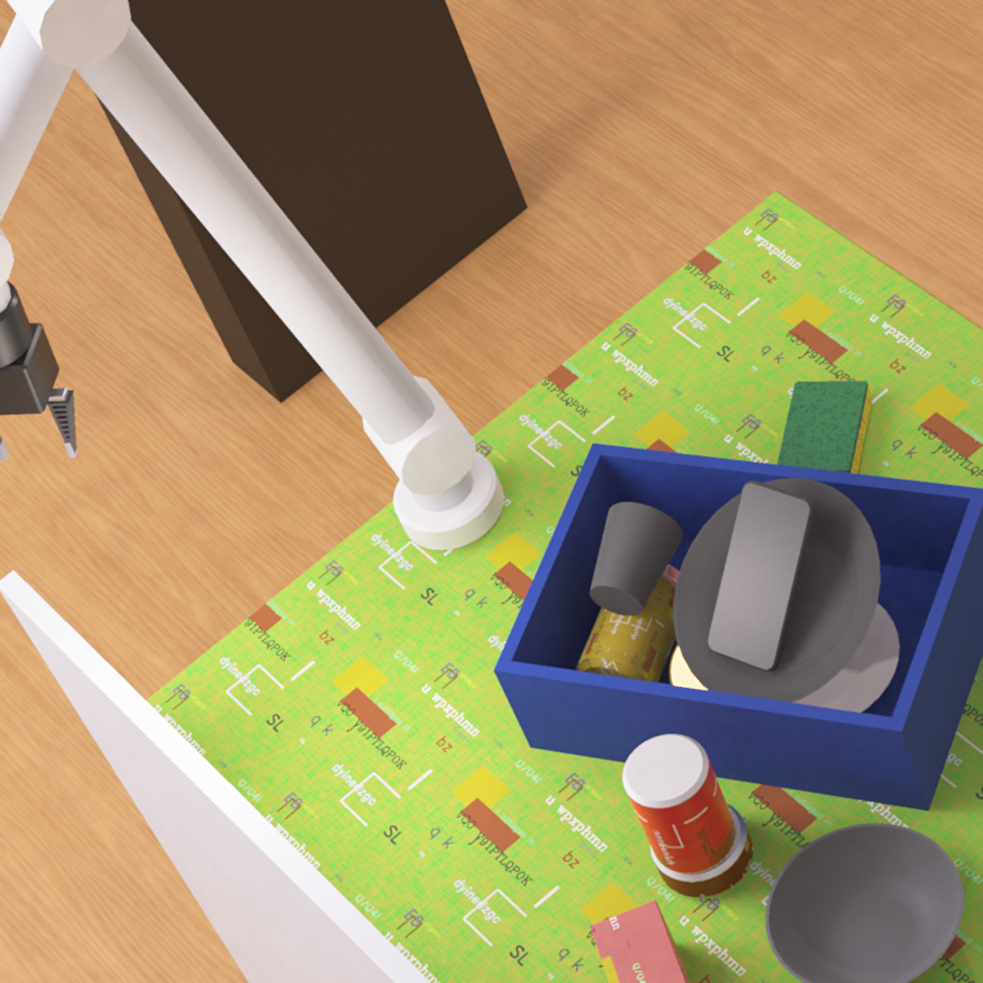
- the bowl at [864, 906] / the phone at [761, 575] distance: 1.0 ft
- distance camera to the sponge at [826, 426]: 10.8 ft
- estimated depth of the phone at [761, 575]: 10.1 ft
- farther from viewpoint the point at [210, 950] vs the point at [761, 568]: the point at [210, 950]
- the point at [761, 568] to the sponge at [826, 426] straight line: 0.9 ft
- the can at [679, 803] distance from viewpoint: 9.6 ft
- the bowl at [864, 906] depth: 9.8 ft
